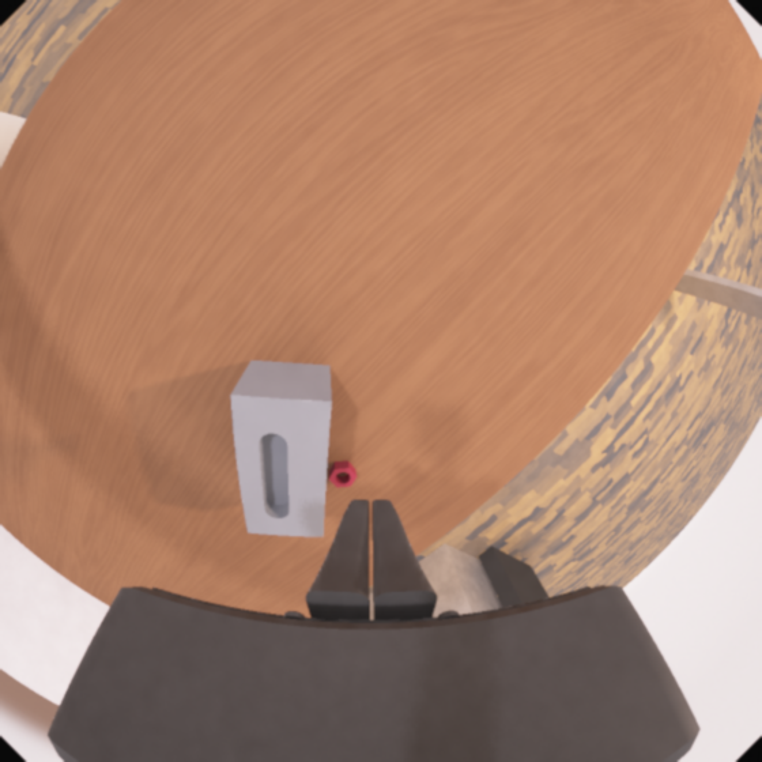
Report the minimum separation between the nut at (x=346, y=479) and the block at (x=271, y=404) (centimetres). About 0.5 centimeters
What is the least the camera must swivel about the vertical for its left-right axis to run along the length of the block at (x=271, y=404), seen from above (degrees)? About 82 degrees
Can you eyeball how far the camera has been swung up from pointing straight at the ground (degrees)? About 25 degrees
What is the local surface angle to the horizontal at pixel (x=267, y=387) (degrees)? About 90 degrees
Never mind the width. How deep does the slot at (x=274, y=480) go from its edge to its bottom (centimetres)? About 1.3 centimeters
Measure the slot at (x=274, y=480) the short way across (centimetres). About 1.7 centimeters
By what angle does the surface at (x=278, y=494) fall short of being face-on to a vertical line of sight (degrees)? About 0 degrees
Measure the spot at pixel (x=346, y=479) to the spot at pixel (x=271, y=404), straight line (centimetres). About 11.5 centimeters
